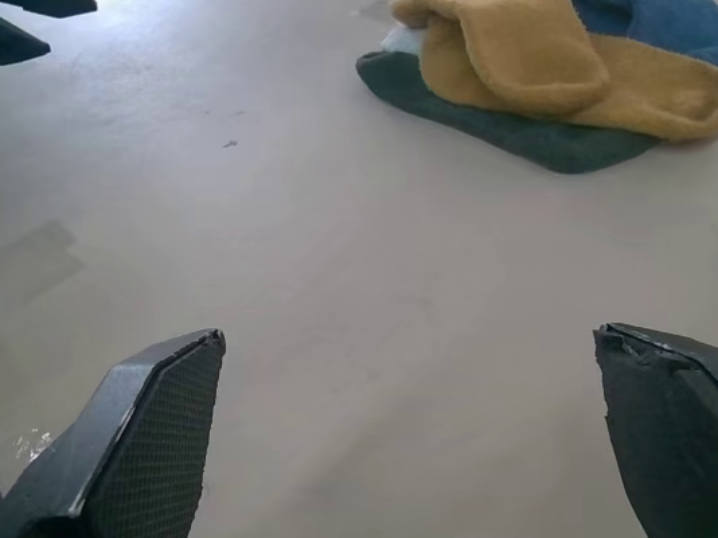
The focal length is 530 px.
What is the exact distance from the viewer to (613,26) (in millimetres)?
331

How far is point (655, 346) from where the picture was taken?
3.16 inches

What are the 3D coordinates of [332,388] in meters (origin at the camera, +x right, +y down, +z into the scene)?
(-0.009, 0.040, 0.176)

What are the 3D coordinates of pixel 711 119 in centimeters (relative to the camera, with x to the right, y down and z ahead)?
(16.2, -6.9, 24.3)

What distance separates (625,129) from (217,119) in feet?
0.740

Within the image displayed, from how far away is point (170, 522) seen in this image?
0.234 ft

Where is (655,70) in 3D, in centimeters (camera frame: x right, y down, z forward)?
(15.2, -10.2, 27.3)

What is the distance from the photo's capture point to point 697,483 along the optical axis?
0.066m

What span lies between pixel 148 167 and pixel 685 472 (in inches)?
11.36

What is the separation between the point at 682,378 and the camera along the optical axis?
0.231 feet

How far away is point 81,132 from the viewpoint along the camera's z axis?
33.1 centimetres

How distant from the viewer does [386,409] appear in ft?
0.547

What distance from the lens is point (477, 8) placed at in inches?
10.14

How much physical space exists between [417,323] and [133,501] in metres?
0.139

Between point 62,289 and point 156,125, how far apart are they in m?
0.131

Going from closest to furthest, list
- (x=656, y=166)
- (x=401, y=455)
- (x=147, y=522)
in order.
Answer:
1. (x=147, y=522)
2. (x=401, y=455)
3. (x=656, y=166)

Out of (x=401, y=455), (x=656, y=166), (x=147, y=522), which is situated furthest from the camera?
(x=656, y=166)

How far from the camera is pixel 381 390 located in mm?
173

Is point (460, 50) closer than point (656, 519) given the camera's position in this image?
No

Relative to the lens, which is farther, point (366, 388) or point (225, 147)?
point (225, 147)

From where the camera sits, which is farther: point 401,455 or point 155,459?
point 401,455

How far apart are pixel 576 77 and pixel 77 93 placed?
32.0 cm

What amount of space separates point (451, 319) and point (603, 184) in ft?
0.358
